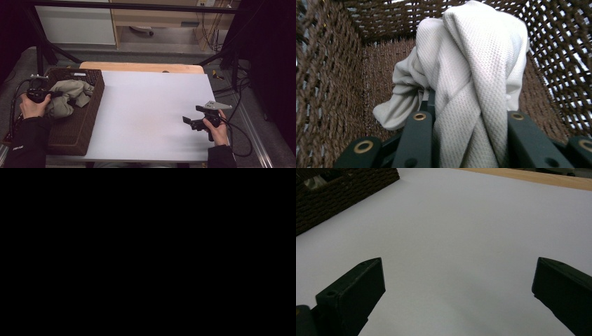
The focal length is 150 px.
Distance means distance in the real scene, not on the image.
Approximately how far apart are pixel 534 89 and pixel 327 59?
0.816 ft

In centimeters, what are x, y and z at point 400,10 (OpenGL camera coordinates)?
(-5.7, 9.4, -19.4)

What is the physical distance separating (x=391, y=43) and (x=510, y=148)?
8.46 inches

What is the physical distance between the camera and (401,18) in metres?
0.206

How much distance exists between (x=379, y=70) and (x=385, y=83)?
0.022 m

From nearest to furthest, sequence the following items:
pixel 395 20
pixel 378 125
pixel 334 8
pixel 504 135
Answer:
1. pixel 504 135
2. pixel 334 8
3. pixel 378 125
4. pixel 395 20

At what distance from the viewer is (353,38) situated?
0.189m

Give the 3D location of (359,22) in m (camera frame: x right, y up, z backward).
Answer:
(-0.109, 0.080, -0.194)

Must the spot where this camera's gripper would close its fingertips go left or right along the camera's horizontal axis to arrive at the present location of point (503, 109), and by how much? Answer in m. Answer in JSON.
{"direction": "right", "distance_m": 0.018}

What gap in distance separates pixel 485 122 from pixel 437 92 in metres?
0.029

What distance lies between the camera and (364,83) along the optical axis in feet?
0.663

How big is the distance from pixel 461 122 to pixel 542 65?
209 mm

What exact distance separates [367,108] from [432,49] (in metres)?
0.144

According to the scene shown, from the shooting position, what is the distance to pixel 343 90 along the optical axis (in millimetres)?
144

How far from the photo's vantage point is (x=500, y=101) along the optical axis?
71mm

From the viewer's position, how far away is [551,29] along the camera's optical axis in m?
0.196

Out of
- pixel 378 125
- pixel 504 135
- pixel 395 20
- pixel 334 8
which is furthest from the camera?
pixel 395 20

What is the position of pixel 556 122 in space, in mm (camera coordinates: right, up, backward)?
(151, -51, -203)

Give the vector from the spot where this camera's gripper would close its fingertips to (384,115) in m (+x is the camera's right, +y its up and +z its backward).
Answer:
(-0.070, -0.025, -0.040)

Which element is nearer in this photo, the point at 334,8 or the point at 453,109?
the point at 453,109

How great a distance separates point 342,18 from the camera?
0.542 feet

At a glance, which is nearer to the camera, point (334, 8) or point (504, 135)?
point (504, 135)

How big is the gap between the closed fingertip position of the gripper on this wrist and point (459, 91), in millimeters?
39

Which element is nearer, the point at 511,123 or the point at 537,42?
the point at 511,123

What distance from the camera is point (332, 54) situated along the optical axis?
135 millimetres

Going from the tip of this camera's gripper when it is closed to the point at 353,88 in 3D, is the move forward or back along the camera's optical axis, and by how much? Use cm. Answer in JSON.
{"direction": "forward", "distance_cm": 5.5}

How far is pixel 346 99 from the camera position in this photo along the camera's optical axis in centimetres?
14.7
